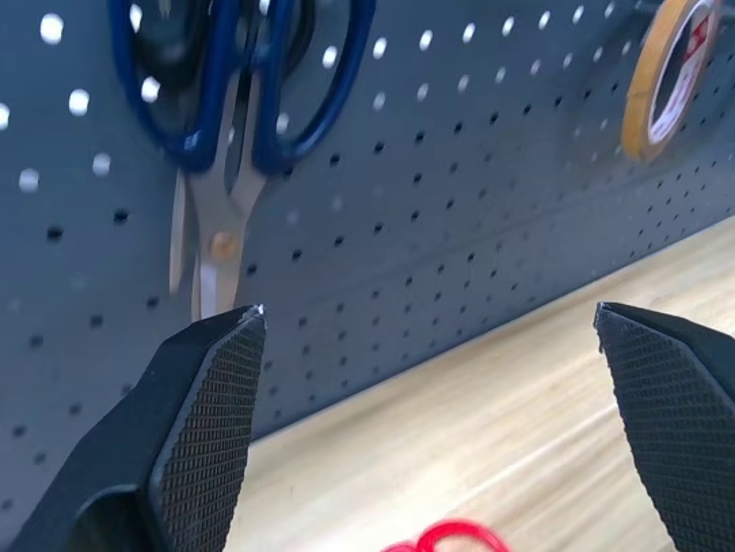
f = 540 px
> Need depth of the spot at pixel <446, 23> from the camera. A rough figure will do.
9 inches from the camera.
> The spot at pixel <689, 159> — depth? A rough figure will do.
16 inches.
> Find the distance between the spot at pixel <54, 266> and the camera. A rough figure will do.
Depth: 8 inches.
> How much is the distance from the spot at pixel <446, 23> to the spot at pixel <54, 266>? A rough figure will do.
roughly 7 inches
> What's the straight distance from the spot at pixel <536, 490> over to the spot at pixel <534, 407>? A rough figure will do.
Close to 2 inches.
